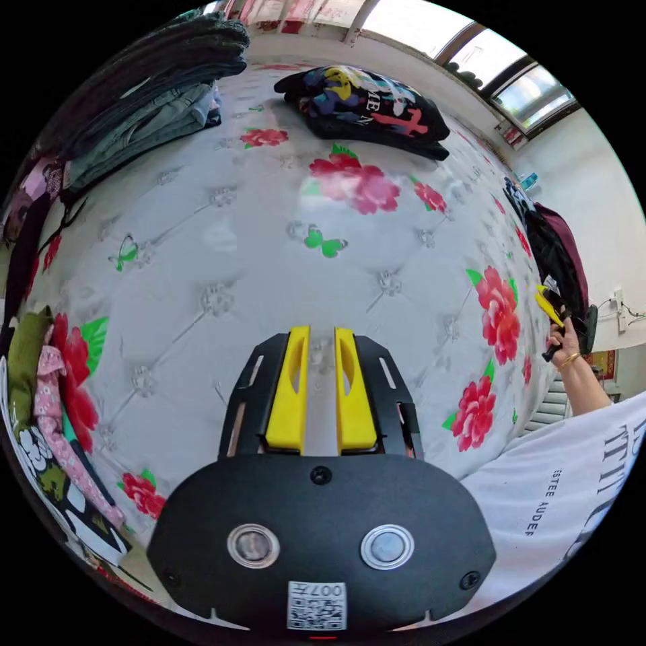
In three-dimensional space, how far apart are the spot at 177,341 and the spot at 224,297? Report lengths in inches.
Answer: 2.5 inches
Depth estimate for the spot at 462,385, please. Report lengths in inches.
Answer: 8.8 inches
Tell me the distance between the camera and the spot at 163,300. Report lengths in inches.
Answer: 5.8 inches
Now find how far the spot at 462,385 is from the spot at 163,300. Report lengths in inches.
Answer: 15.1 inches
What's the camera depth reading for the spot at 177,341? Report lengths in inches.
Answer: 5.9 inches
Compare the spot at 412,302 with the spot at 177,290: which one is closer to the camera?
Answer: the spot at 177,290
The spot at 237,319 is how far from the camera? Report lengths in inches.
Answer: 6.6 inches
